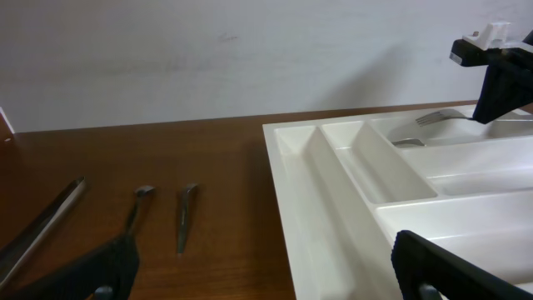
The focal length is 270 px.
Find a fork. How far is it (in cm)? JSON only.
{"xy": [446, 113], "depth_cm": 45.9}
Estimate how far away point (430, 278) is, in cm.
7.5
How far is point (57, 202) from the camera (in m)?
0.376
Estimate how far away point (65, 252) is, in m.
0.306
